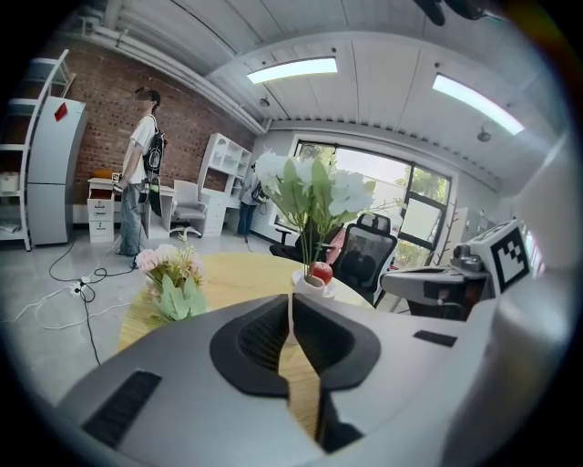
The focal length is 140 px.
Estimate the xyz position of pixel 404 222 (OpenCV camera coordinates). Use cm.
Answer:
(224.1, -14.4, 222.5)

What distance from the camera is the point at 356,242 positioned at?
1276mm

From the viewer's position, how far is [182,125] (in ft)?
5.275

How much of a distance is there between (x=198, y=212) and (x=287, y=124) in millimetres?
2670

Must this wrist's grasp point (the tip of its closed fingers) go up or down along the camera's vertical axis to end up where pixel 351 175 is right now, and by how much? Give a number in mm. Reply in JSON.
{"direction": "up", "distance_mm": 113}

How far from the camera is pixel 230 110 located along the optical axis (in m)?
2.105

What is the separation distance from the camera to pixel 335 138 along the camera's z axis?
2.430 meters

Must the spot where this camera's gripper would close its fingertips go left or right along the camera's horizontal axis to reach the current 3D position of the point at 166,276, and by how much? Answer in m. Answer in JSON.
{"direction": "left", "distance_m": 0.189}

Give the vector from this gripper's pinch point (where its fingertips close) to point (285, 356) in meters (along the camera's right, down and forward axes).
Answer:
(-0.015, 0.154, 0.068)

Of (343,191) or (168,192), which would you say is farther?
(168,192)

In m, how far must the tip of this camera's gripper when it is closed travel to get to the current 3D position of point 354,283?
1.328

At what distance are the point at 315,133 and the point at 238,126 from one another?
1742 mm

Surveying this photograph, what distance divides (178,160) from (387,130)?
3758mm

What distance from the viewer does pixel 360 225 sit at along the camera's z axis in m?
1.305

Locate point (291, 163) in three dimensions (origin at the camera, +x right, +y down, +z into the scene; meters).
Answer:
(0.001, -0.076, 0.150)

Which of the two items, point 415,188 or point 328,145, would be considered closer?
point 415,188

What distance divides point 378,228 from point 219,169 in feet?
9.075

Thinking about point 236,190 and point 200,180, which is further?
point 236,190

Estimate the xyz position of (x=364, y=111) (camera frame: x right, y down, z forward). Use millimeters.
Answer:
(1256, -1979, 1713)

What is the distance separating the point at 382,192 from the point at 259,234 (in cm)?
281.9

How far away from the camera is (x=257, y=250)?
2434 millimetres

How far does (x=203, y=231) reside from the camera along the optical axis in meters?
2.129

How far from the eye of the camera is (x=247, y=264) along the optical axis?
437mm

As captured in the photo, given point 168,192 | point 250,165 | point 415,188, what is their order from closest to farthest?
point 168,192, point 415,188, point 250,165

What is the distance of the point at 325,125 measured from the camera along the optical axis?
236.0cm

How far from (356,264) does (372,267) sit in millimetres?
146

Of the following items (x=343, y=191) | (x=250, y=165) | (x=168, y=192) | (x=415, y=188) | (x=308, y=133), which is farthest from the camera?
(x=250, y=165)
